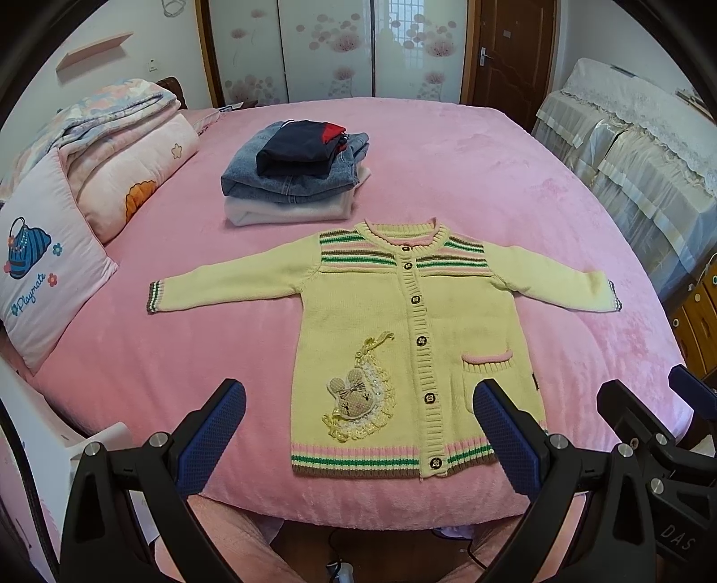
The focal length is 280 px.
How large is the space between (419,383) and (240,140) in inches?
43.59

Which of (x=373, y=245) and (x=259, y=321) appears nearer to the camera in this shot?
(x=259, y=321)

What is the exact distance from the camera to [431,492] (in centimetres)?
24.0

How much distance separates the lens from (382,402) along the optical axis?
0.968 feet

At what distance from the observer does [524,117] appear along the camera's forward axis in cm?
204.5

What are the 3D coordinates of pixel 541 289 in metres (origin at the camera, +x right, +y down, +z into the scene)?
(0.303, -0.025, 0.381)

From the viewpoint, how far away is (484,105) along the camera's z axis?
2059 millimetres

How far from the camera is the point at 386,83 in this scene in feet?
5.295

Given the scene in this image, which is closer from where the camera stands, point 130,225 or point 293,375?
point 293,375

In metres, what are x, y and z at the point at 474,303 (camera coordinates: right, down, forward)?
(0.168, -0.002, 0.370)

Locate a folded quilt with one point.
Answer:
(103, 148)

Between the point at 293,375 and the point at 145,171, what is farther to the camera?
the point at 145,171

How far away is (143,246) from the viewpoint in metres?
0.505

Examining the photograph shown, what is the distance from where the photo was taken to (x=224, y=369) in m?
0.325

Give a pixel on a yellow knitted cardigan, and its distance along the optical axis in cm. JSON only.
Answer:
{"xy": [403, 323], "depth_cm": 35.5}

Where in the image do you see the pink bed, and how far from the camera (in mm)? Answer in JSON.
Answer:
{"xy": [471, 169], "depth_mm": 643}

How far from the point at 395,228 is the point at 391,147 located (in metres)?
0.439

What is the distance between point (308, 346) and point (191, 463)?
0.278 m

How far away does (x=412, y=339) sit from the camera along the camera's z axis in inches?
13.34

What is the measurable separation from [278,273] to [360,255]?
0.435 feet
